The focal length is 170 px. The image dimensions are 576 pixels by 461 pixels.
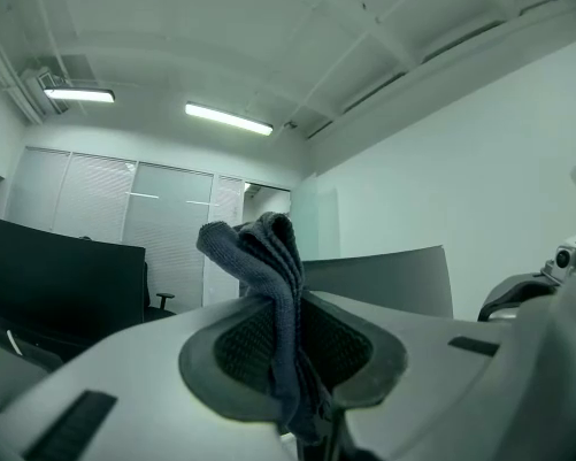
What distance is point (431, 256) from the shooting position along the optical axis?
348mm

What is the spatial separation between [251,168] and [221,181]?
1.836ft

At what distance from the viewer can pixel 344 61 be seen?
1.584 meters

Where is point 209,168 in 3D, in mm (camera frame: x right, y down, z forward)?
(-1188, -922, 2368)

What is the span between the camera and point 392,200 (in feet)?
5.563

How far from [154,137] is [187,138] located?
0.508m

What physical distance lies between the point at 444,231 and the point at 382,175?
2.998ft

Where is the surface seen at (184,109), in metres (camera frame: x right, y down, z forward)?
(-1.695, -1.923, 2.144)

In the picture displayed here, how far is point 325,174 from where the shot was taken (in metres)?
2.640

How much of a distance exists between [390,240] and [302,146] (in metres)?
2.526

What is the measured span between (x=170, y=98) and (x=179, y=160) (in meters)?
1.179

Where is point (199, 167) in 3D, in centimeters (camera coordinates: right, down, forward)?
(-132.1, -91.8, 228.6)

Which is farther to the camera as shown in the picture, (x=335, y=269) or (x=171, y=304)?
(x=171, y=304)

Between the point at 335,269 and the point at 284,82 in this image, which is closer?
the point at 335,269

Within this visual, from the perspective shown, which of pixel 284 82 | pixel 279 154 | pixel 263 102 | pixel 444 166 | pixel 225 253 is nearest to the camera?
pixel 225 253

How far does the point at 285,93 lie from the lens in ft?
6.608

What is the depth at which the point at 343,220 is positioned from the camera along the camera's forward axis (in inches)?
90.71

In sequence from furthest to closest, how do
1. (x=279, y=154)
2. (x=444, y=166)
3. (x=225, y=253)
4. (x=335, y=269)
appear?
(x=279, y=154) → (x=444, y=166) → (x=335, y=269) → (x=225, y=253)

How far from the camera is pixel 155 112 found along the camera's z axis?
1.901 meters

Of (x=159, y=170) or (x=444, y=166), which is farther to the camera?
(x=159, y=170)

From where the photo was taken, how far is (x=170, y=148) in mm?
2063

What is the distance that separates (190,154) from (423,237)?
3105mm

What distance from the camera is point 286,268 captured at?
100 mm
